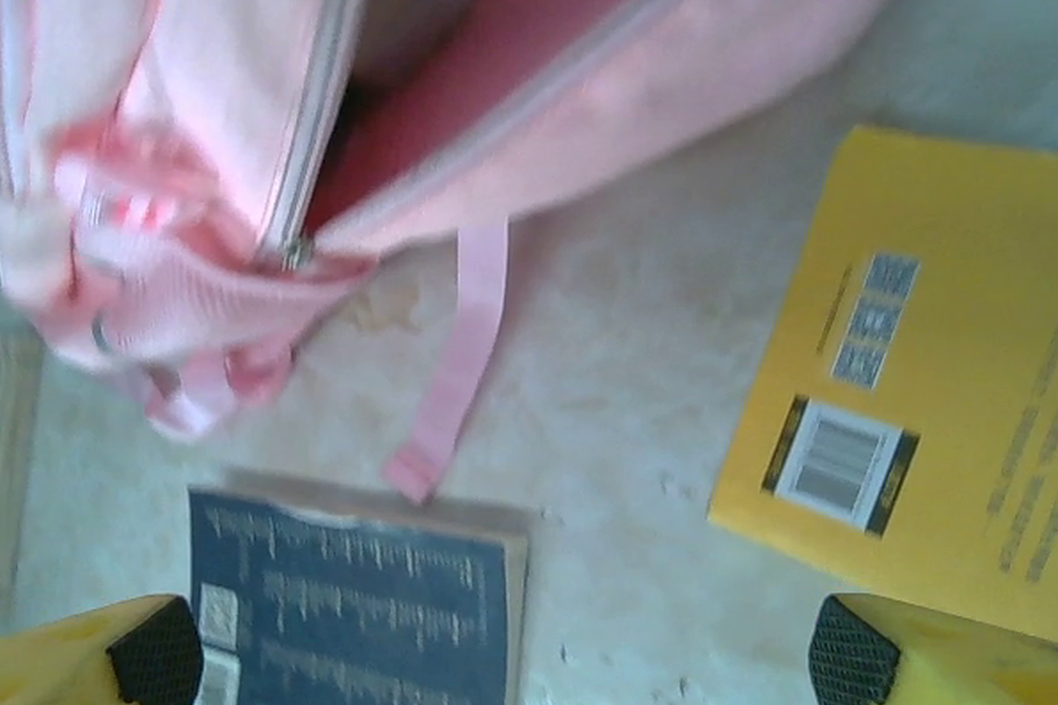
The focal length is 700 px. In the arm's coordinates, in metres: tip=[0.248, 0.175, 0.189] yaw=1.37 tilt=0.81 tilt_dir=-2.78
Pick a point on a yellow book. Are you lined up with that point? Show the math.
Yellow book: pixel (929, 395)
Going straight down, the gripper lands at: (747, 557)
Offset right in the image: about 0.061 m
Offset up in the image: about 0.051 m
Image right, in the arm's axes = (cos(yaw), sin(yaw)) = (cos(1.37), sin(1.37)) = (0.199, 0.980)
Image up, in the arm's axes = (-sin(yaw), cos(yaw)) = (-0.980, 0.199)
Move = offset right * image right + offset up * image up = 0.061 * (0.199, 0.980) + 0.051 * (-0.980, 0.199) = (-0.038, 0.070) m
New position = tip + move = (0.248, 0.175) + (-0.038, 0.070) = (0.210, 0.245) m
Distance to move = sqrt((-0.038)^2 + 0.070^2) = 0.080 m
Lined up (within 0.02 m)? 0.080 >= 0.02, so no
